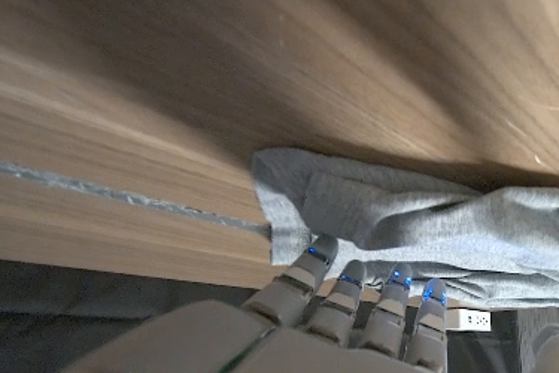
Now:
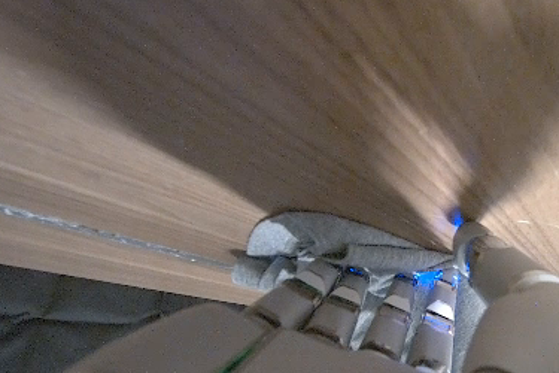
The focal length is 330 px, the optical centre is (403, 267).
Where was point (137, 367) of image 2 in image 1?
on the gripper
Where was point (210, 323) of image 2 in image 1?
on the gripper
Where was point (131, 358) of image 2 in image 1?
on the gripper
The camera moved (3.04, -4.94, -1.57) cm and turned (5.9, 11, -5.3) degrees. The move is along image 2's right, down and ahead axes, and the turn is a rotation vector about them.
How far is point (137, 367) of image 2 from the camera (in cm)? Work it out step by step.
In image 1: it moves with the camera, so can't triangulate
Depth by eye ≈ 5.8 cm
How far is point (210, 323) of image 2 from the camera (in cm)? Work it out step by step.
In image 1: it moves with the camera, so can't triangulate
Depth by eye ≈ 7.2 cm
